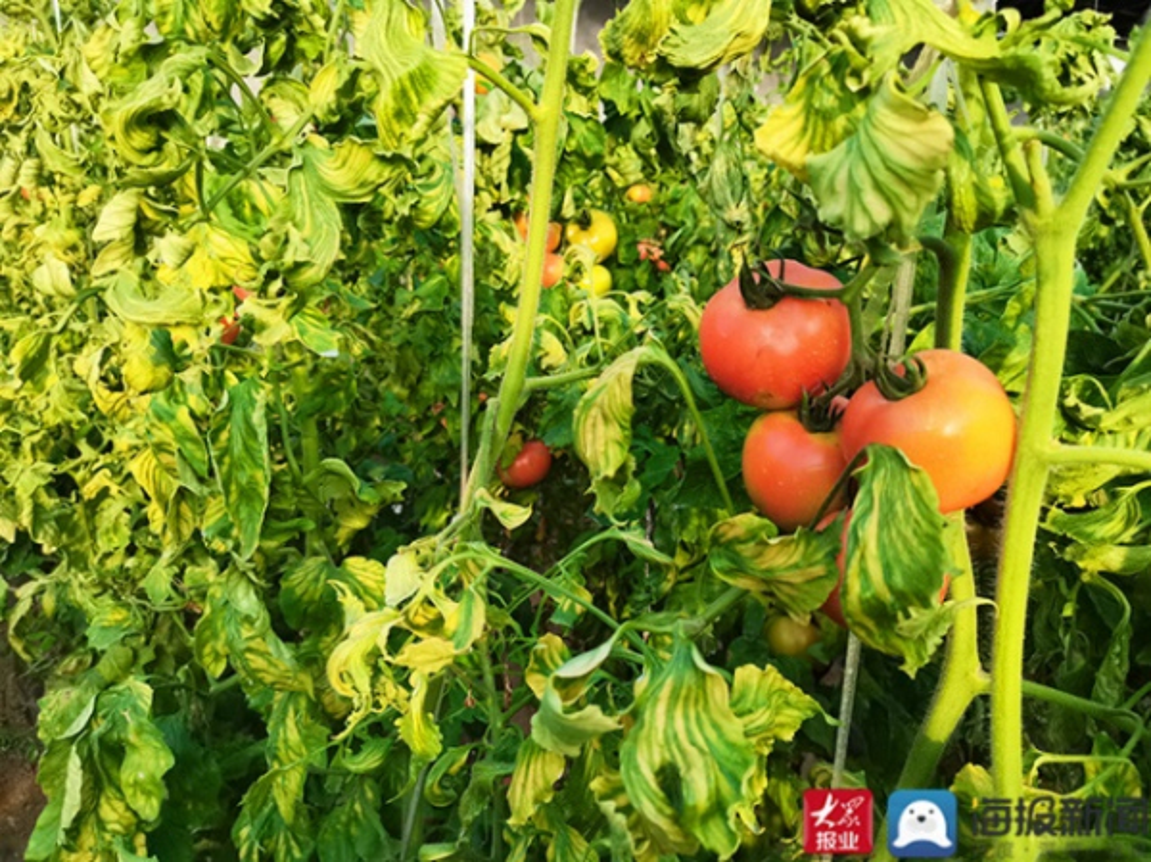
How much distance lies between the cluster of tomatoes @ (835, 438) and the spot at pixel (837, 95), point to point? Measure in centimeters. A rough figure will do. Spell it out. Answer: twenty centimetres
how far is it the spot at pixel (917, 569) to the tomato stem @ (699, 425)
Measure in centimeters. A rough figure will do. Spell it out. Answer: twenty-two centimetres
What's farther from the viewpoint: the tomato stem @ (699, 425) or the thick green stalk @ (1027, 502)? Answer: the tomato stem
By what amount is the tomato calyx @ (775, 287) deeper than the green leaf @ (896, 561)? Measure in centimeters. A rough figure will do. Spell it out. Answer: eleven centimetres
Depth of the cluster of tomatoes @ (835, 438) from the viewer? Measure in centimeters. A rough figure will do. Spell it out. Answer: seventy-one centimetres
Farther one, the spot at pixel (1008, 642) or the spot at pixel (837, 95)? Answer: the spot at pixel (1008, 642)
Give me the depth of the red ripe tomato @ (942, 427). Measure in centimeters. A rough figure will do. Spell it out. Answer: sixty-three centimetres
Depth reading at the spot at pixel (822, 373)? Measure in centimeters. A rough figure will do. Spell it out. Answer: seventy-one centimetres
